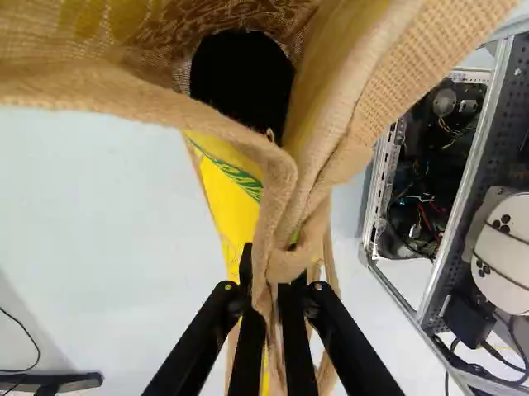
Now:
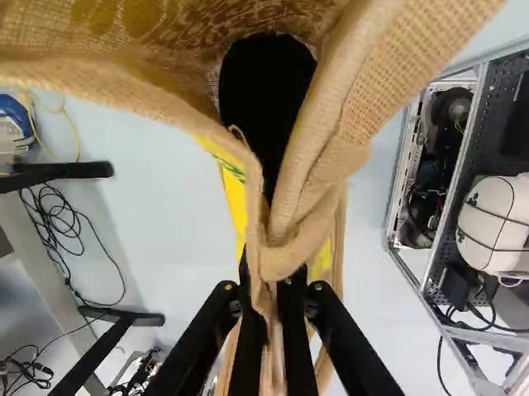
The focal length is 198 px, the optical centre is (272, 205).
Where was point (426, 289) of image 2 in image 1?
[426, 320]
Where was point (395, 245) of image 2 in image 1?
[373, 257]
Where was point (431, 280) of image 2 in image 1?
[432, 311]
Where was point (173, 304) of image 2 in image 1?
[111, 359]
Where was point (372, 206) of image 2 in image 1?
[345, 214]
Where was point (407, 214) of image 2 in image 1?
[387, 223]
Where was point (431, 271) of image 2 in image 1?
[433, 301]
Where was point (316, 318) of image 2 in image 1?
on the gripper
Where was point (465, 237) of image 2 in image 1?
[491, 271]
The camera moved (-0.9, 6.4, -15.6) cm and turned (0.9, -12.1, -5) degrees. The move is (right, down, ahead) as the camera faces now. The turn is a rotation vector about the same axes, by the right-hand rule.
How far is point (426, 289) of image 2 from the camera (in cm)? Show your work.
Match in image 1: (426, 320)
Lens distortion: small
Corrected for the turn = (426, 320) rotated by (-0.9, 12.1, 5) degrees = (496, 368)
Shift in y = 368 - 289 = 79 px
Pixels from centre = 368 - 205 = 163 px
Depth = (focal length * move down - pixels from centre * move ahead) / shift = (198 * 6.4 - 163 * (-15.6)) / 79 = (1267.2 - (-2542.8)) / 79 = 3810 / 79 = 48.2 cm
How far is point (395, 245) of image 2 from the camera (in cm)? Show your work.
Match in image 1: (373, 257)
Lens distortion: small
Corrected for the turn = (373, 257) rotated by (-0.9, 12.1, 5) degrees = (427, 280)
Shift in y = 280 - 245 = 35 px
Pixels from centre = 280 - 205 = 75 px
Depth = (focal length * move down - pixels from centre * move ahead) / shift = (198 * 6.4 - 75 * (-15.6)) / 35 = (1267.2 - (-1170)) / 35 = 2437.2 / 35 = 69.6 cm
